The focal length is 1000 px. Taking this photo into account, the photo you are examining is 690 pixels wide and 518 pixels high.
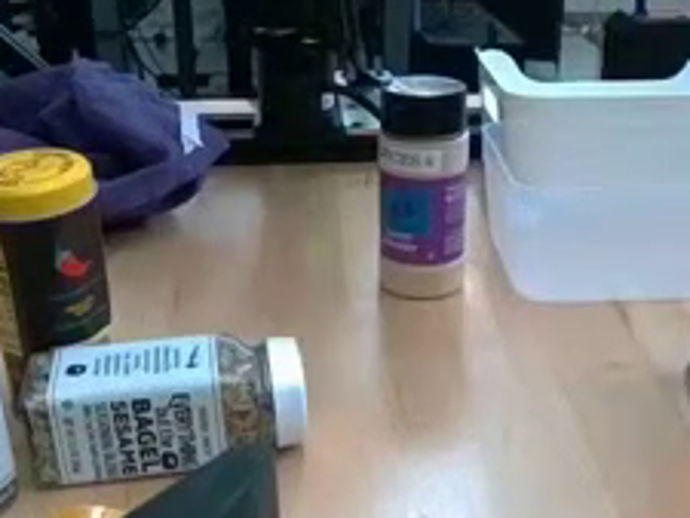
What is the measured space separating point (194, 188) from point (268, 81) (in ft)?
0.442

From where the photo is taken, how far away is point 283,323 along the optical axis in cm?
51.9

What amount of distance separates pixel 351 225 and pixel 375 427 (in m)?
0.231

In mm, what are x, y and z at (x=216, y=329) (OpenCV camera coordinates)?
(-66, 37, 517)

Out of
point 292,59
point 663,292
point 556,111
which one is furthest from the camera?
point 292,59

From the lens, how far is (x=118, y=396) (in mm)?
381

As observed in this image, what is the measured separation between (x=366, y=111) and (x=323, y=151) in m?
0.054

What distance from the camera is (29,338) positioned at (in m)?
0.423

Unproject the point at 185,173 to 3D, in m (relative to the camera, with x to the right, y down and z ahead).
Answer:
(-0.099, -0.053, 0.629)

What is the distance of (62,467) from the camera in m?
0.389

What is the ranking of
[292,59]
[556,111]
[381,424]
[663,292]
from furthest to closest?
[292,59] > [556,111] > [663,292] > [381,424]

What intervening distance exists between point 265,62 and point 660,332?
1.227 ft

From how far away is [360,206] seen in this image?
66.9 cm

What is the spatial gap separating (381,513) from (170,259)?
0.271 meters

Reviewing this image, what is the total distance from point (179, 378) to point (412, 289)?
18.9cm

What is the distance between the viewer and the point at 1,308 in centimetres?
42.4

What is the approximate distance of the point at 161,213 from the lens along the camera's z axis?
2.112 ft

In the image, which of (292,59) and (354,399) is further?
(292,59)

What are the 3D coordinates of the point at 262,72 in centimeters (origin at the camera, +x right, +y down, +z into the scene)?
(-6.0, -13.7, 74.6)

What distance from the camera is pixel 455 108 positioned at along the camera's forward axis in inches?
20.19

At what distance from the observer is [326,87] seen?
760 millimetres

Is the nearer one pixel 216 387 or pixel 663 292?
pixel 216 387

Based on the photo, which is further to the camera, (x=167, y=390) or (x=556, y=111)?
(x=556, y=111)
